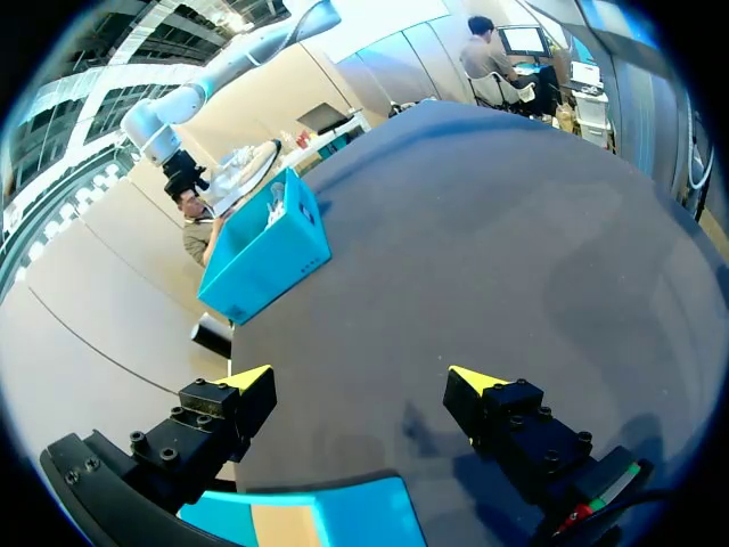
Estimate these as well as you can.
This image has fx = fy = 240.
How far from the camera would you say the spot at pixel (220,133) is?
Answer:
1844 mm
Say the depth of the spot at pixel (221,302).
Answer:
484 mm
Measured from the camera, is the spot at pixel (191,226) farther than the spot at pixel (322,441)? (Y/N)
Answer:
Y
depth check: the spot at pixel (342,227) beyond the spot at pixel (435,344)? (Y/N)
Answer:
Y
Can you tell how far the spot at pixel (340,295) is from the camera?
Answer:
421 mm
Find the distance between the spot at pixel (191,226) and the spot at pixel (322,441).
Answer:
1769 mm
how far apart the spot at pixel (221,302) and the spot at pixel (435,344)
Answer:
460 mm
